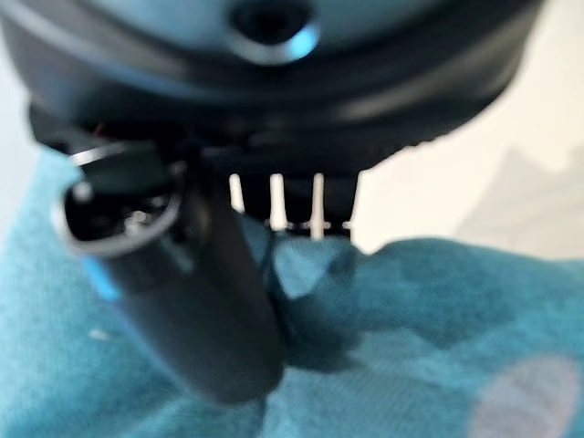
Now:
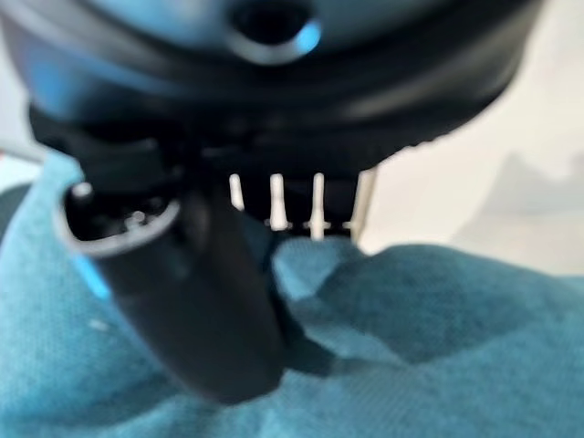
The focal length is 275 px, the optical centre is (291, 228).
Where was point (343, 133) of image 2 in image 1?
on the gripper
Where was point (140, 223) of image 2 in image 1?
on the gripper
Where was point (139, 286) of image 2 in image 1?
on the gripper
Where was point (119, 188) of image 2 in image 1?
on the gripper
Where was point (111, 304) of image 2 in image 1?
on the gripper
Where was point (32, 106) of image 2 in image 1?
on the gripper
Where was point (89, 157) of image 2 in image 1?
on the gripper
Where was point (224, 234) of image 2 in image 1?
on the gripper
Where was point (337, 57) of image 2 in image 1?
on the gripper
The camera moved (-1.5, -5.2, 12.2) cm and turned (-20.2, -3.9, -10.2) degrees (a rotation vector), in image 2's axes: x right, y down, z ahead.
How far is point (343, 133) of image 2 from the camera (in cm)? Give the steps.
In image 1: it moves with the camera, so can't triangulate
Depth ≈ 6.1 cm
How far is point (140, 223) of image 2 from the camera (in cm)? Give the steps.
In image 1: it moves with the camera, so can't triangulate
Depth ≈ 6.1 cm
